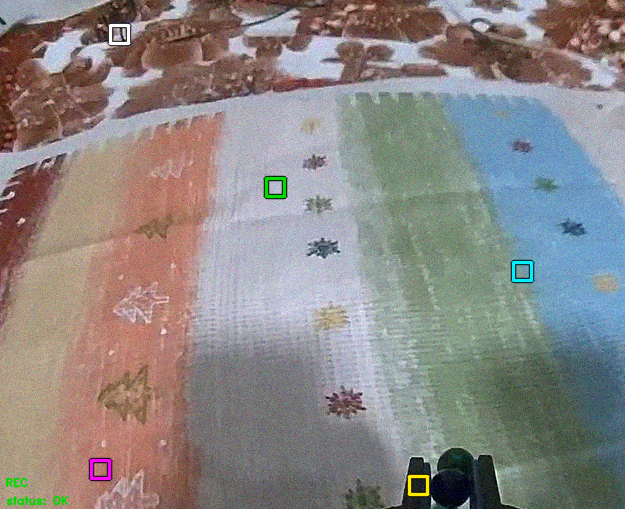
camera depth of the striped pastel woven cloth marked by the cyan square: 33 centimeters
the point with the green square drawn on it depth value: 42 centimeters
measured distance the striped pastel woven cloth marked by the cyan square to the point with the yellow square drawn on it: 26 centimeters
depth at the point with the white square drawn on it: 71 centimeters
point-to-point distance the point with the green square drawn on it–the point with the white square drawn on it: 50 centimeters
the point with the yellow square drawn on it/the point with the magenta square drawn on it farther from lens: the point with the magenta square drawn on it
